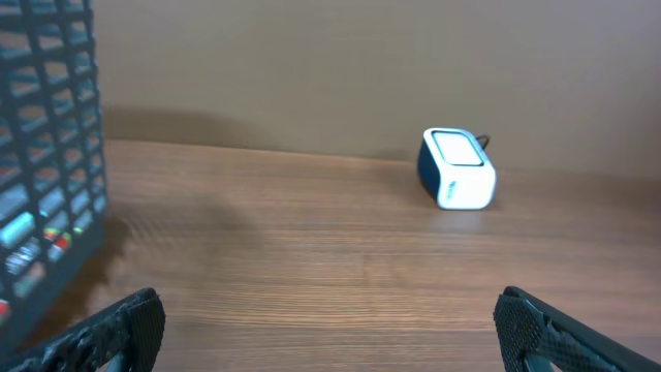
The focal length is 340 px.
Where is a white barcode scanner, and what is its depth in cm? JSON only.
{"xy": [455, 168], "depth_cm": 48.6}
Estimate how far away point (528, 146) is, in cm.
65.3
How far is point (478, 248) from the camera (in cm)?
42.8
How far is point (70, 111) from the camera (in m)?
0.27
